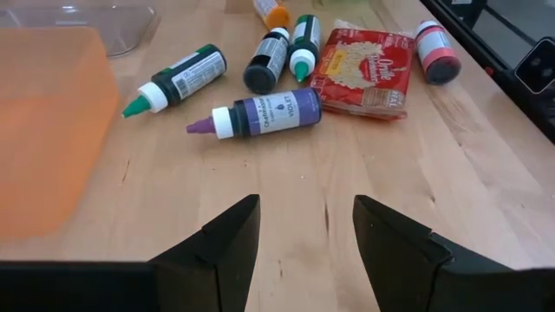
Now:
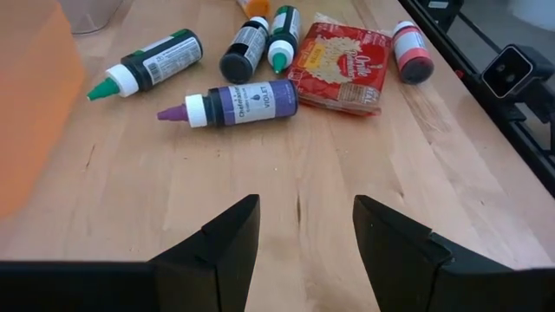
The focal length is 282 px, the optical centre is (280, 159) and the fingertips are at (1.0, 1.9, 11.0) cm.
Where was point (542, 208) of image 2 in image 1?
out of view
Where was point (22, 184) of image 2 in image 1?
[67, 198]
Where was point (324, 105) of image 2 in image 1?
[348, 111]
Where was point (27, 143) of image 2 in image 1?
[71, 160]
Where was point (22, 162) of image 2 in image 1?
[68, 178]
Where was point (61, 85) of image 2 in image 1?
[99, 105]
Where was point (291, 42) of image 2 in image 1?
[312, 51]
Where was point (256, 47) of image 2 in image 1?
[278, 57]
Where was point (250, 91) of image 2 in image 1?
[274, 101]
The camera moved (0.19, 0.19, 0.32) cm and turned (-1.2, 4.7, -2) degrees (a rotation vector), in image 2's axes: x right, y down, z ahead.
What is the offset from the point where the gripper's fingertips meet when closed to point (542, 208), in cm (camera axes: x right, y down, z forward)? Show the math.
Match in image 1: out of view, so can't triangulate
Depth ≈ 23.9 cm
Right of the camera ≈ 22.6 cm
Down from the camera ≈ 4.3 cm
From the fingertips = (right, down, depth) - fingertips = (22.6, 4.3, 23.9) - (1.0, 1.9, 11.0) = (21.6, 2.4, 12.9) cm
Between the fingers? no
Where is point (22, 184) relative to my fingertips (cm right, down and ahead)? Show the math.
Match in image 1: (67, 198)
Lens distortion: small
Corrected for the turn = (67, 198) rotated by (1.2, -4.7, 2) degrees = (28, 186)
Disparity in x = 28 - 22 = 6 px, too small to triangulate
Depth ≈ 19.7 cm
Right of the camera ≈ -18.3 cm
Down from the camera ≈ 1.8 cm
From the fingertips = (right, down, depth) - fingertips = (-18.3, 1.8, 19.7) - (1.0, 1.9, 11.0) = (-19.3, -0.1, 8.7) cm
Between the fingers? no
